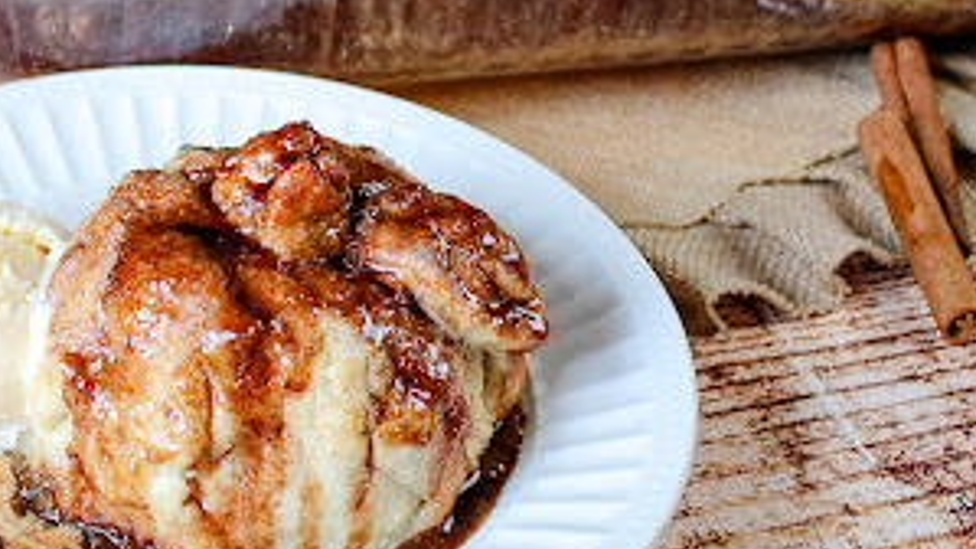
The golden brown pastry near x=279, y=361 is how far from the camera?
0.410 m
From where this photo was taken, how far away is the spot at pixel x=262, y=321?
0.413 m
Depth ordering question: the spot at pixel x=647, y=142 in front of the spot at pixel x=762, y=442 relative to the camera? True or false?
false
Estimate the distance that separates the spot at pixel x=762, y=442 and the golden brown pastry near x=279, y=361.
0.124 m
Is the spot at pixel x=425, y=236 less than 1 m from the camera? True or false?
true
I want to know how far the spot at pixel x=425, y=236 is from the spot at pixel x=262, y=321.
0.037 m
